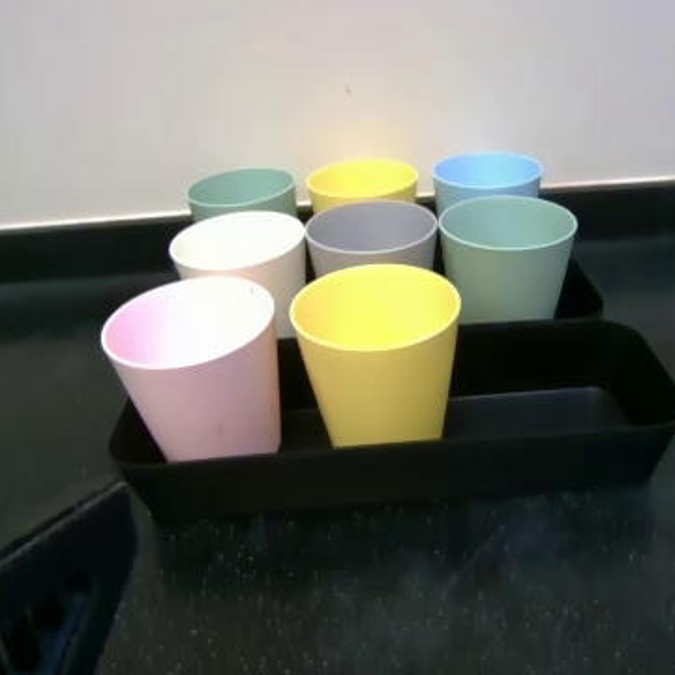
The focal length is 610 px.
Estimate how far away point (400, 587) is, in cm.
24.5
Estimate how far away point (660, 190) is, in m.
0.480
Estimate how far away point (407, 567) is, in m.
0.253
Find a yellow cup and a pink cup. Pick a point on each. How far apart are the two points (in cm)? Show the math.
Yellow cup: pixel (375, 310), depth ≈ 30.0 cm
Pink cup: pixel (188, 334), depth ≈ 28.6 cm
Gap across the image ≈ 8.9 cm
Depth gap = 30.0 − 28.6 = 1.4 cm
Distance = √(gap across the image² + depth gap²) = √(8.9² + 1.4²) = 9.0 cm
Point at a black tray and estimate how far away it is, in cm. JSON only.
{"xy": [567, 404], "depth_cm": 32.8}
